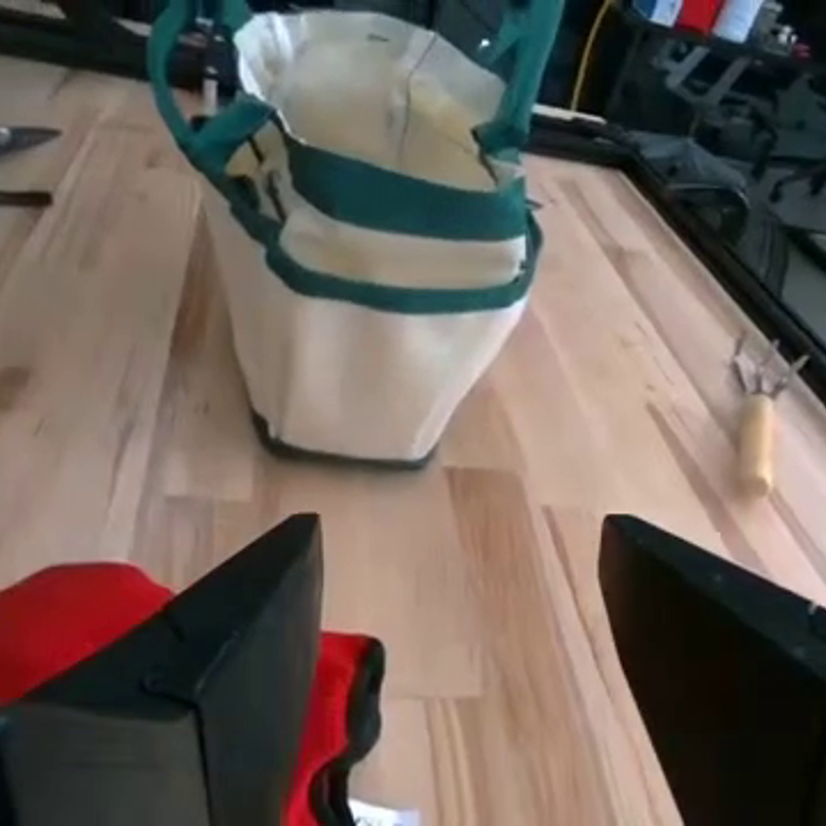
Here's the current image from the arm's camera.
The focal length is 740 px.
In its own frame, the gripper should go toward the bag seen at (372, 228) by 0.021 meters left and 0.026 meters up.
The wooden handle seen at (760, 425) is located 0.356 meters from the end effector's fingertips.
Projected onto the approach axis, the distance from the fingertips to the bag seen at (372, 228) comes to 0.154 meters.
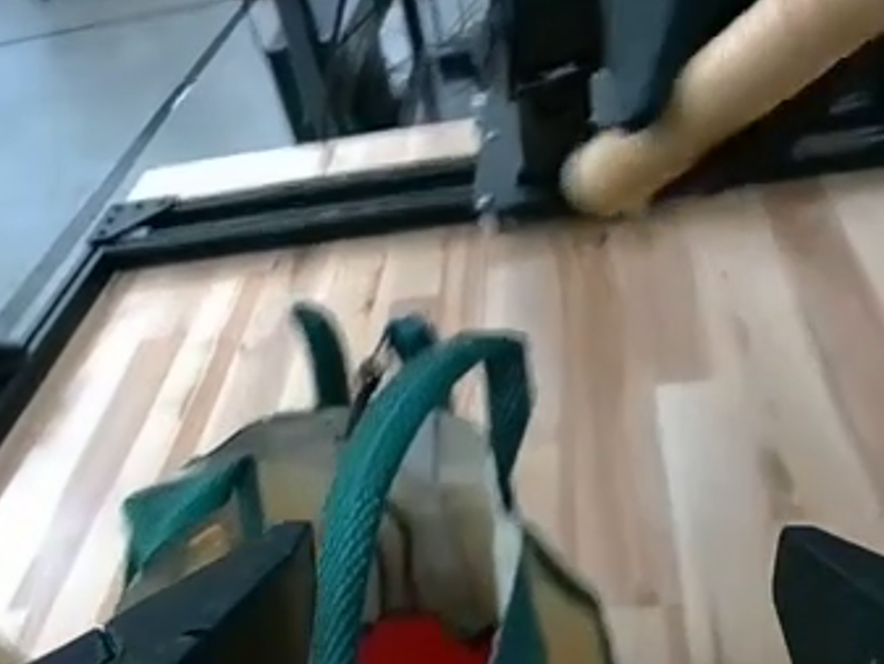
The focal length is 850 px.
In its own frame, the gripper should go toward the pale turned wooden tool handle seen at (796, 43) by 0.044 meters right and 0.069 meters up.
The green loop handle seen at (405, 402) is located 0.071 meters from the end effector's fingertips.
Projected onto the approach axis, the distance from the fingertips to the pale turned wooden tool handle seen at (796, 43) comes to 0.063 meters.
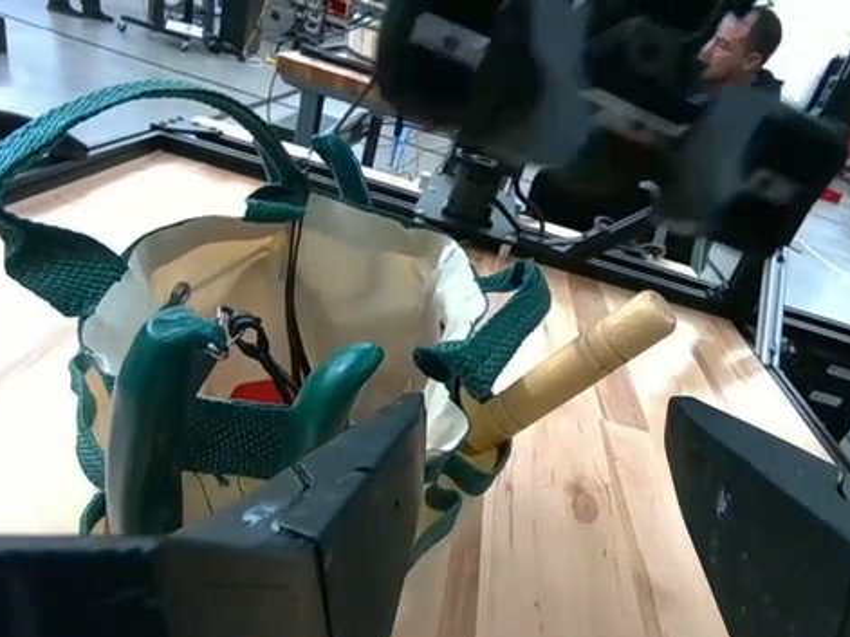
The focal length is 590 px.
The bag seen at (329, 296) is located 0.209 meters from the end effector's fingertips.
